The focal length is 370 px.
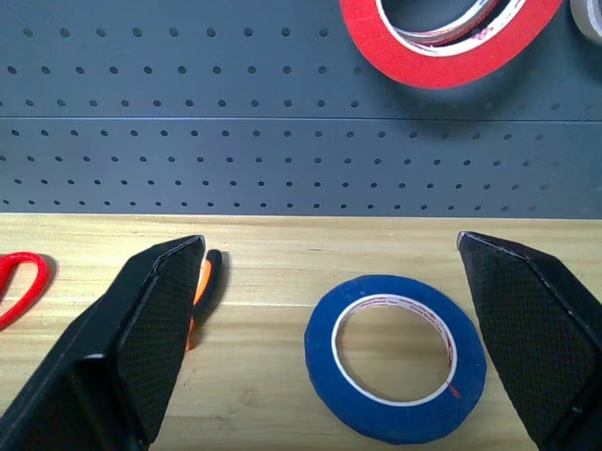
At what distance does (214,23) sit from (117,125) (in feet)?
0.376

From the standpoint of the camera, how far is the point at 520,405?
74 millimetres

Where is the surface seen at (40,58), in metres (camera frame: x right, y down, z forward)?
(-0.178, -0.116, 0.254)

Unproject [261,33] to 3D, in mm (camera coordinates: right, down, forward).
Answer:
(-23, -125, 240)

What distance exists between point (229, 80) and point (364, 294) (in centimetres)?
17.8

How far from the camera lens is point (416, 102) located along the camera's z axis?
26.8 cm

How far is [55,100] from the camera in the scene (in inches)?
10.83

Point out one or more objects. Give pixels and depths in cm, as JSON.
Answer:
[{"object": "blue tape", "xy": [395, 356], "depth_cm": 23.2}]

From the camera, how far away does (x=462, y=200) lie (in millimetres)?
329

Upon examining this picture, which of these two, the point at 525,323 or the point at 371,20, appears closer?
the point at 525,323

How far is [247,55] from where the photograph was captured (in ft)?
0.822

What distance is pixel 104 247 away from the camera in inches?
12.18

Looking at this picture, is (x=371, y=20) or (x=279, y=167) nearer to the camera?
(x=371, y=20)

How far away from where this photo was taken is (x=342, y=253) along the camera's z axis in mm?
306

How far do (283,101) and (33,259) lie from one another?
231mm

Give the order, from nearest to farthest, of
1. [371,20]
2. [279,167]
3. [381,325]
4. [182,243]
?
[182,243], [371,20], [381,325], [279,167]

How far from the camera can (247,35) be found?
0.799ft

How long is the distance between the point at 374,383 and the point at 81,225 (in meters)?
0.284
